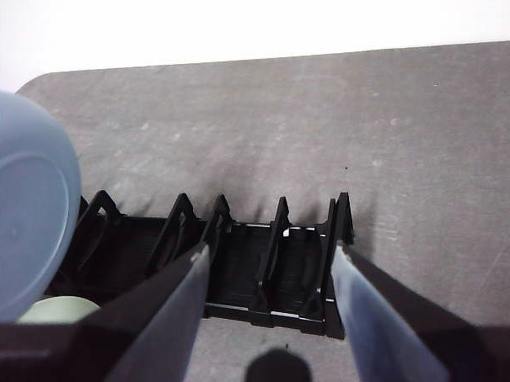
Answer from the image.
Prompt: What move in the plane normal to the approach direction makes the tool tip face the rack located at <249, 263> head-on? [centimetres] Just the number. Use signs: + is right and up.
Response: [-2.5, -17.2]

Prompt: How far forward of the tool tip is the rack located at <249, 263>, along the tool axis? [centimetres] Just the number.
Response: 24.9

